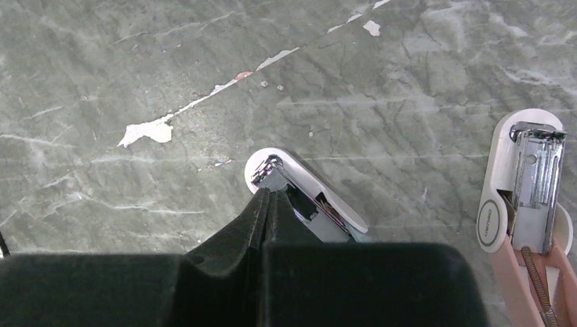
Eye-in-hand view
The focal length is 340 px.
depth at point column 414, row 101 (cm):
17
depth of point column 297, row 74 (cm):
17
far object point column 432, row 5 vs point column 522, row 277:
point column 432, row 5
